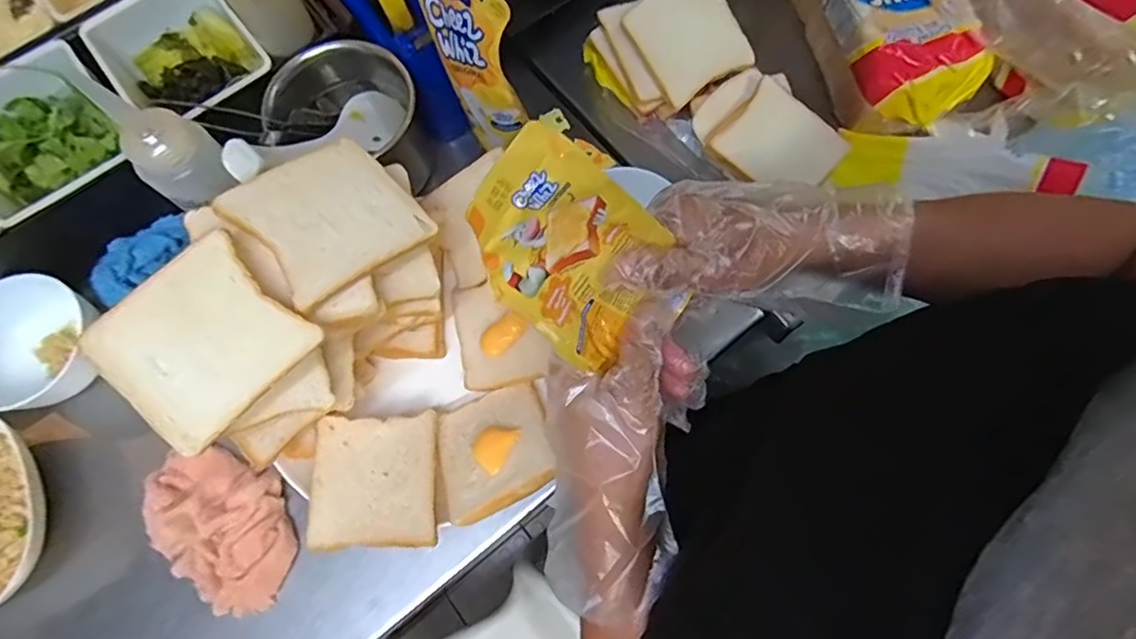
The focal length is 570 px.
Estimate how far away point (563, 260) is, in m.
0.279
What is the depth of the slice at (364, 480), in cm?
39.6
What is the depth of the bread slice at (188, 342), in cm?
31.4
